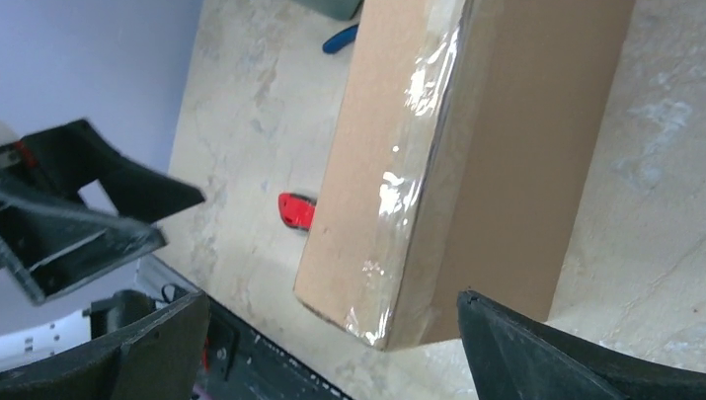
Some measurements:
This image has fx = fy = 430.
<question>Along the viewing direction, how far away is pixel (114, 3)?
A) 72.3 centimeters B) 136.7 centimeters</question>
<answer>A</answer>
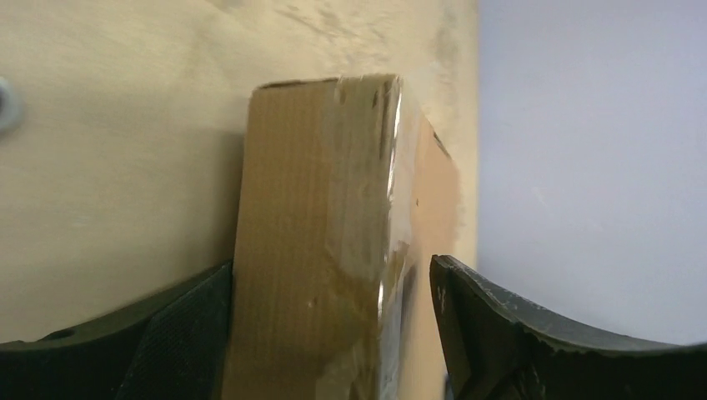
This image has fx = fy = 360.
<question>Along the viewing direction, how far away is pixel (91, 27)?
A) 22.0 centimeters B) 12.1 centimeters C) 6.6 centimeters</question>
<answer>B</answer>
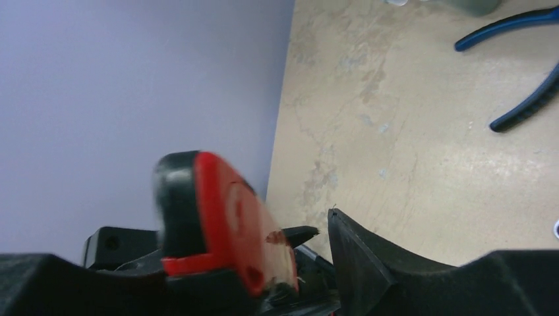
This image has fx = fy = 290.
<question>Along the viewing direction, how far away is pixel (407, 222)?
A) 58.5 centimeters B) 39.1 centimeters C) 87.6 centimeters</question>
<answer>B</answer>
